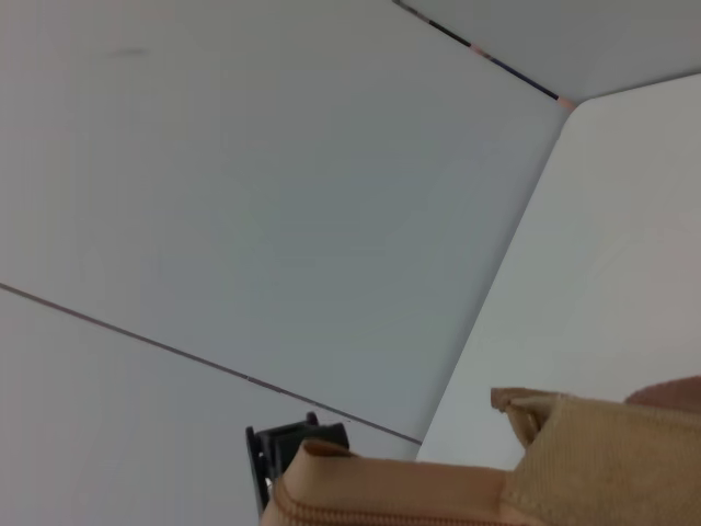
> Quick check: how far is the surface at (145, 486) from the surface at (27, 185)?
298 mm
> How far back from the lens is the surface at (145, 486)?
638 mm
> Depth of the surface at (27, 185) from the viewer?
594 mm
> Where along the depth axis is the surface at (458, 300), counting from the camera?
717 mm
> What is the direct line distance between the surface at (4, 218) and the surface at (332, 114)?
314 mm
> i need the depth for the surface at (26, 32)
585 mm
